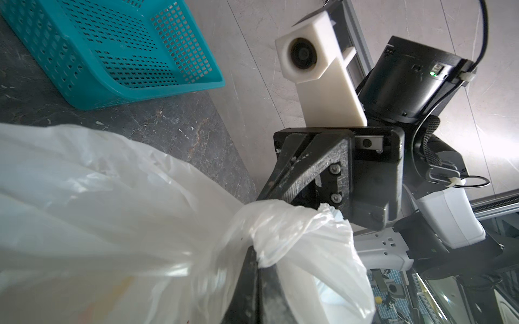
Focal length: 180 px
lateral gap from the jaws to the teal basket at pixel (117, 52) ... 0.27 m to the left
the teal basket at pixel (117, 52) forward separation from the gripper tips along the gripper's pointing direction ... 0.33 m
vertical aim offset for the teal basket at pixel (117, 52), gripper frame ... 0.10 m up
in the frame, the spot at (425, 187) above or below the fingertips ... above
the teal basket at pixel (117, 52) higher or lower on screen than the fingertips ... higher
